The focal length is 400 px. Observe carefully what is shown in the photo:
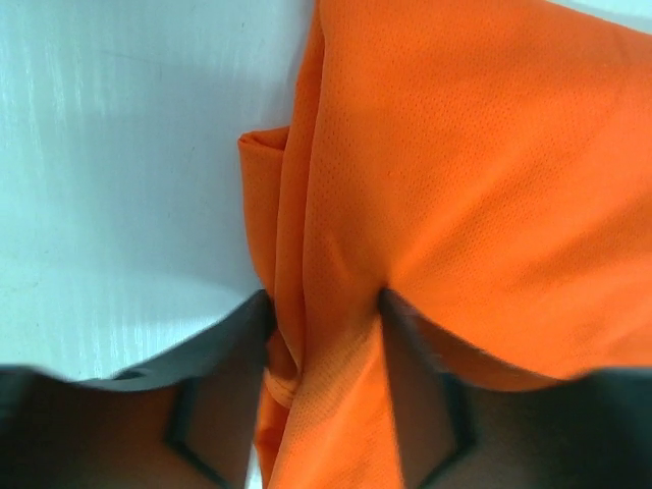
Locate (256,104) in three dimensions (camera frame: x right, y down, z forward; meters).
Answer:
(-0.022, -0.045, 0.122)

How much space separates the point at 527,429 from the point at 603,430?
0.013 m

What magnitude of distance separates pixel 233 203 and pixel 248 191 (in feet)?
0.042

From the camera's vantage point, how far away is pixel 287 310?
128mm

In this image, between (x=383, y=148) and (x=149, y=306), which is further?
(x=149, y=306)

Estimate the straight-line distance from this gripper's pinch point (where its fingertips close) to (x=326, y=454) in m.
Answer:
0.061

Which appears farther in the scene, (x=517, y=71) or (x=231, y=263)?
(x=231, y=263)

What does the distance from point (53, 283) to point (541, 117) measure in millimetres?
166

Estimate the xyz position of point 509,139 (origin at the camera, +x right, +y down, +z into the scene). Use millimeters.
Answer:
(57, -35, 125)

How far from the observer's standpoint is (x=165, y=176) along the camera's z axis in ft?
0.410

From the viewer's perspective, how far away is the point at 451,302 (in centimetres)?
14.4

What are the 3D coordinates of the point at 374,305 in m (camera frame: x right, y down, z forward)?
(0.015, 0.018, 0.134)

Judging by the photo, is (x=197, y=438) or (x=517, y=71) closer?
(x=197, y=438)

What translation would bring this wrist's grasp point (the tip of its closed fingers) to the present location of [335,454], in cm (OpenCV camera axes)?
(0.4, 6.3, 0.7)

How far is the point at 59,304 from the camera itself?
0.134 m

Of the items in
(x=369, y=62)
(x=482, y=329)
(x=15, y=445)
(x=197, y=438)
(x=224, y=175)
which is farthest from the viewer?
(x=482, y=329)

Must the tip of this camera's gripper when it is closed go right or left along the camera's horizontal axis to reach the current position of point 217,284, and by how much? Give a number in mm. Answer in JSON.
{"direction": "left", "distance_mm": 38}

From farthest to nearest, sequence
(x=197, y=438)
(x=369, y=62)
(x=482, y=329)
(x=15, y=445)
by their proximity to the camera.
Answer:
(x=482, y=329), (x=369, y=62), (x=197, y=438), (x=15, y=445)

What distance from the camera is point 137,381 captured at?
2.55 inches

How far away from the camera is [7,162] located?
113mm

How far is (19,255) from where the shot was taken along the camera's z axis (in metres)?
0.125

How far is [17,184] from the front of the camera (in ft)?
0.382

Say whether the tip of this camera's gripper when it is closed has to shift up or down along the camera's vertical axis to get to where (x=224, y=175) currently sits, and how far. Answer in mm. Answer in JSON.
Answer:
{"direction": "up", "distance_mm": 41}

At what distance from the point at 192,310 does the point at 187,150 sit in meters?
0.058

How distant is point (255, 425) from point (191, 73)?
10.4 centimetres

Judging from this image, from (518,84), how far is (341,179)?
0.201 ft

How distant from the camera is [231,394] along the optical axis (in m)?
0.089
